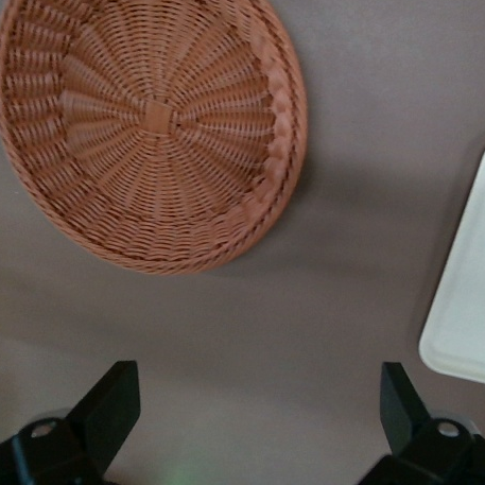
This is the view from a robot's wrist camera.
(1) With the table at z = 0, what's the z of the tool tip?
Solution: roughly 26.8 cm
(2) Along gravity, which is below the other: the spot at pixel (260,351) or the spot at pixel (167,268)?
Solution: the spot at pixel (260,351)
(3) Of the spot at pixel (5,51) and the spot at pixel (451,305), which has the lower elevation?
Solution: the spot at pixel (451,305)
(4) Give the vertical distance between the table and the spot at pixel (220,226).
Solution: roughly 2.4 cm
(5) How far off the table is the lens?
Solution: roughly 40.3 cm
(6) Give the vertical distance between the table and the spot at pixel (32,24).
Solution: roughly 4.1 cm
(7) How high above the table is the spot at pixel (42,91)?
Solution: roughly 2.4 cm
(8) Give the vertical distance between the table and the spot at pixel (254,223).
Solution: roughly 5.5 cm
